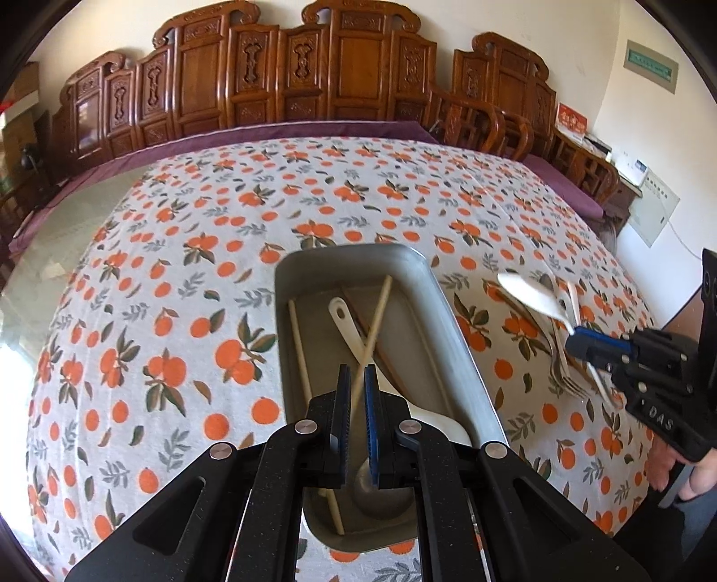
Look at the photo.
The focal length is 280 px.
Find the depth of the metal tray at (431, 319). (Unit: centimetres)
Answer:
22.1 centimetres
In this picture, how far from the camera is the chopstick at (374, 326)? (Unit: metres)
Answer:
0.232 metres
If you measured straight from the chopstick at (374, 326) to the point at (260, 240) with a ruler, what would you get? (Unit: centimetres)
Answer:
16.7 centimetres
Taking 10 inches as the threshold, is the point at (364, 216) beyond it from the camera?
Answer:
yes
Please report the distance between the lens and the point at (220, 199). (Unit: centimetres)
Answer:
34.6 centimetres
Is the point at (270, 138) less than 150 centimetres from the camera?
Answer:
yes
